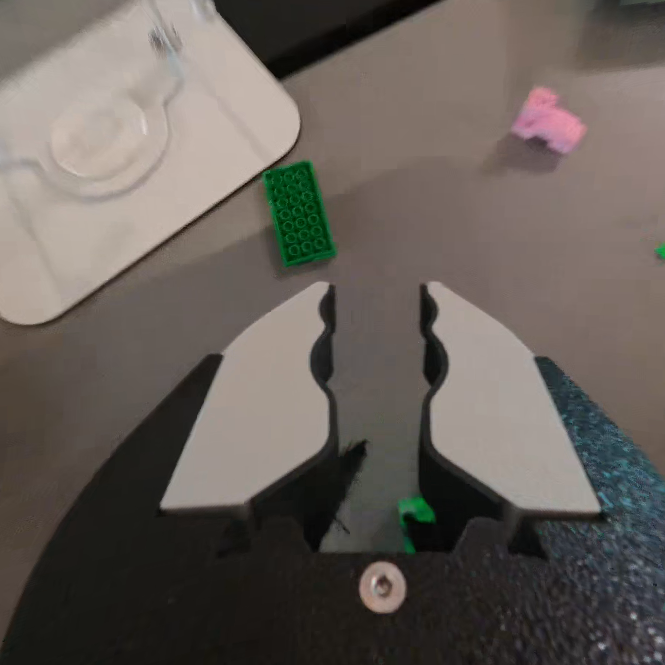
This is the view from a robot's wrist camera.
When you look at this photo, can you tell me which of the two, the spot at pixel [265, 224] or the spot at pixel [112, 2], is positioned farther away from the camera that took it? The spot at pixel [112, 2]
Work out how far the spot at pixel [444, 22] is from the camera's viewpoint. 259 mm
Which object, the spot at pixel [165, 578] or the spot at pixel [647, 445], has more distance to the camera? The spot at pixel [647, 445]
